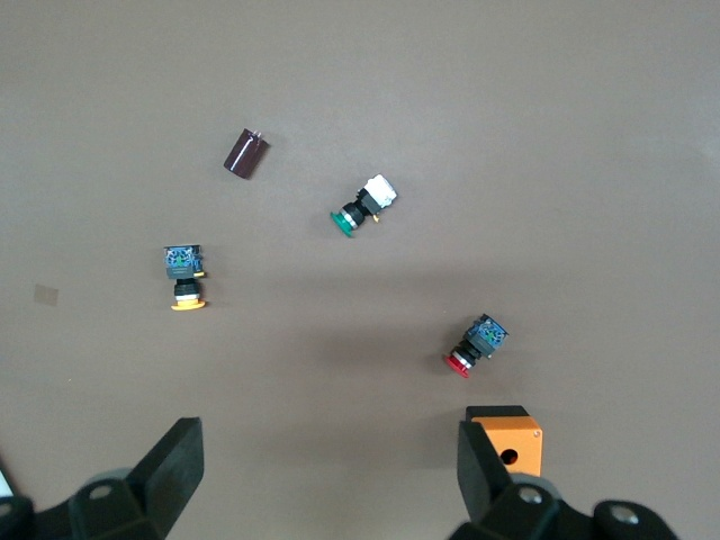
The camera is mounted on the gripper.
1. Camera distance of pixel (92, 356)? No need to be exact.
Estimated at 57 centimetres.
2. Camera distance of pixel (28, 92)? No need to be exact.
Estimated at 52 centimetres.
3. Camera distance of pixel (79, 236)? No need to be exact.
Estimated at 54 centimetres.
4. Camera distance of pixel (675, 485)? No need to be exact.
Estimated at 59 centimetres.
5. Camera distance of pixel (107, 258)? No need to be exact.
Estimated at 55 centimetres.
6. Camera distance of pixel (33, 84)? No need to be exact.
Estimated at 52 centimetres.
